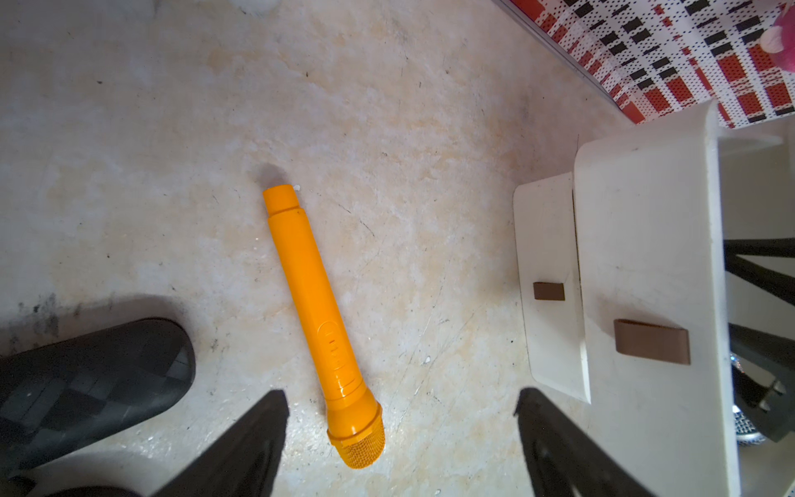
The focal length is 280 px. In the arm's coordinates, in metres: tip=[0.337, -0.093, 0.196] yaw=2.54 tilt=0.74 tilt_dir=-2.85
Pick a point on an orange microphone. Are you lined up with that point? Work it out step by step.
Orange microphone: at (316, 310)
Spot straight below the gripper: (307, 325)
Error right in the image ≈ 0.005 m
Error up in the image ≈ 0.012 m
Image right, in the arm's axes = (cos(yaw), sin(yaw)) = (cos(2.54), sin(2.54)) = (-0.824, 0.566)
Image up, in the arm's axes = (-sin(yaw), cos(yaw)) = (-0.566, -0.824)
Move = error right × image right + error up × image up = 0.005 × (-0.824, 0.566) + 0.012 × (-0.566, -0.824) = (-0.011, -0.007) m
New position = tip + move = (0.337, -0.093) + (-0.011, -0.007) = (0.326, -0.100) m
Distance to move = √((-0.011)² + (-0.007)²) = 0.013 m
Lined up (within 0.02 m)? 0.013 < 0.02, so yes
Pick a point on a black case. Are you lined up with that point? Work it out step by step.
Black case: at (95, 370)
Spot straight below the gripper: (307, 325)
Error right in the image ≈ -0.122 m
Error up in the image ≈ -0.012 m
Image right, in the arm's axes = (cos(yaw), sin(yaw)) = (cos(2.54), sin(2.54)) = (-0.824, 0.566)
Image up, in the arm's axes = (-sin(yaw), cos(yaw)) = (-0.566, -0.824)
Move = error right × image right + error up × image up = -0.122 × (-0.824, 0.566) + (-0.012) × (-0.566, -0.824) = (0.107, -0.059) m
New position = tip + move = (0.337, -0.093) + (0.107, -0.059) = (0.444, -0.152) m
Distance to move = √(0.107² + (-0.059)²) = 0.122 m
Lined up (within 0.02 m)? 0.122 ≥ 0.02, so no
